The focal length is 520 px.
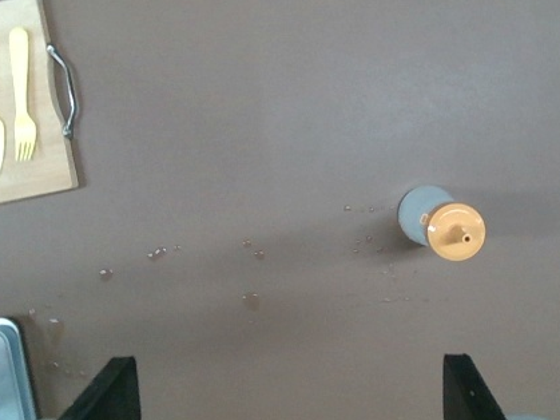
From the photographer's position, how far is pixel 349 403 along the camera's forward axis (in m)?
0.652

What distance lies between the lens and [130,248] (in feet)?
2.182

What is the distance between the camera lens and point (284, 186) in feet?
2.086

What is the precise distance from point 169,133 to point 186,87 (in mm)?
60

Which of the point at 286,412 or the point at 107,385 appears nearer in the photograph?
the point at 107,385

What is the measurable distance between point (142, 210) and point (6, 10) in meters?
0.292

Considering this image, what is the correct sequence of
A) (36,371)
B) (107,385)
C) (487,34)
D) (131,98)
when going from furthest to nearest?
1. (36,371)
2. (131,98)
3. (487,34)
4. (107,385)

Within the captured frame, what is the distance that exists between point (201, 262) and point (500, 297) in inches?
14.57

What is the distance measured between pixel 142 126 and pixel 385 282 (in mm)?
356

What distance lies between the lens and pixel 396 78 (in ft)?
1.992

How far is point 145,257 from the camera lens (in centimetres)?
66.4

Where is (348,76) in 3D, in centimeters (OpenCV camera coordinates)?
(8.3, -16.1, 61.4)

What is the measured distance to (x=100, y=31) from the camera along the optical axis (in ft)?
2.111

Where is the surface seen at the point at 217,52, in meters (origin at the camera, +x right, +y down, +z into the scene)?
(-0.076, -0.192, 0.629)

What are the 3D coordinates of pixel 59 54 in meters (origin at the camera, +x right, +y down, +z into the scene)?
(-0.271, -0.192, 0.648)

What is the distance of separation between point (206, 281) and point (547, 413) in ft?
1.480

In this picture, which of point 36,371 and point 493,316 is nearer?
point 493,316

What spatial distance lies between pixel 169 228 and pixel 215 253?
0.216 feet

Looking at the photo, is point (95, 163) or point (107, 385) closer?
point (107, 385)

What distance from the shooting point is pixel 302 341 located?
0.651m

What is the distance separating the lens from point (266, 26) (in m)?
0.619

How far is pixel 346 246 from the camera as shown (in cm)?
63.4

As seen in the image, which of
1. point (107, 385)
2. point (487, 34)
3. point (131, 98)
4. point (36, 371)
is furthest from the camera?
point (36, 371)
